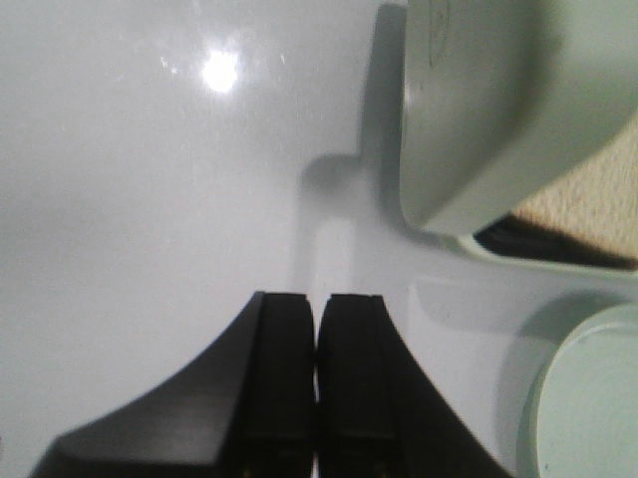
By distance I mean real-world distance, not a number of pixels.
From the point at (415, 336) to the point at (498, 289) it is 0.075m.
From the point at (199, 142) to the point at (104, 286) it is 0.112m.
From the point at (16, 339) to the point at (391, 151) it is 0.273m.
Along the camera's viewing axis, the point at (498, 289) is 0.361m out.
